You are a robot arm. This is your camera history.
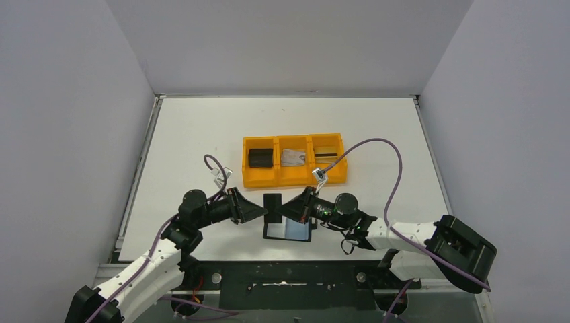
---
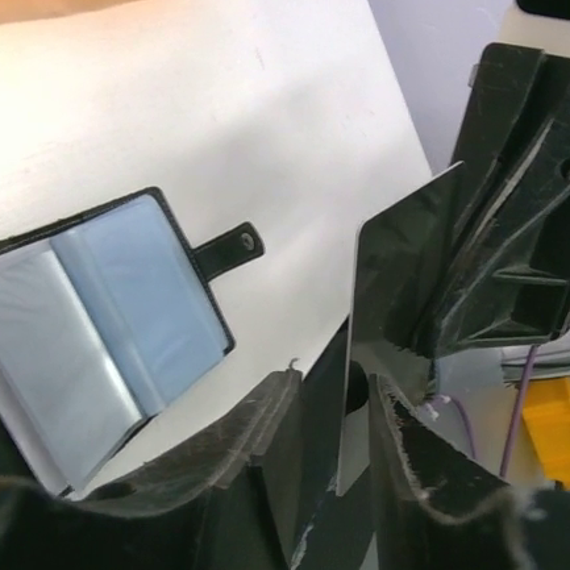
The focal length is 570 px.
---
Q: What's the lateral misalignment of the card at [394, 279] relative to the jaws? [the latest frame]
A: Right 0.017 m.
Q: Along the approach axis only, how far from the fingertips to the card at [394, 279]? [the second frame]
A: 0.037 m.
